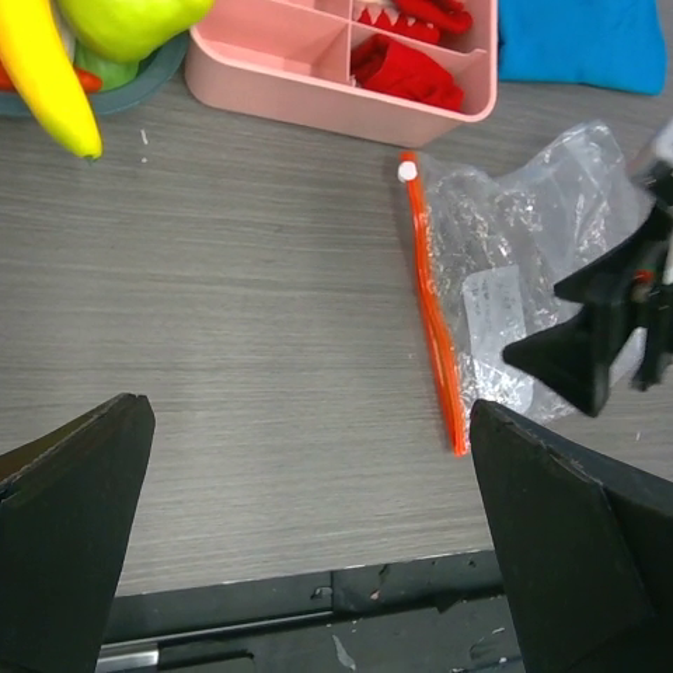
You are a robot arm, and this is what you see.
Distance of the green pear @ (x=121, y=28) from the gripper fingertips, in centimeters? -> ~27.4 centimeters
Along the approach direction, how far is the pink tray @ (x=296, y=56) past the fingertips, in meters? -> ~0.380 meters
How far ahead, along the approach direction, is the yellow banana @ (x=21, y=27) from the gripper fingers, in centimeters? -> ~21.8 centimeters
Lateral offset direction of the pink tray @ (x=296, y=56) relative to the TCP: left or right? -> left
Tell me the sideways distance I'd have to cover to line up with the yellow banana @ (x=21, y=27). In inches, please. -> 5.8 inches to the left
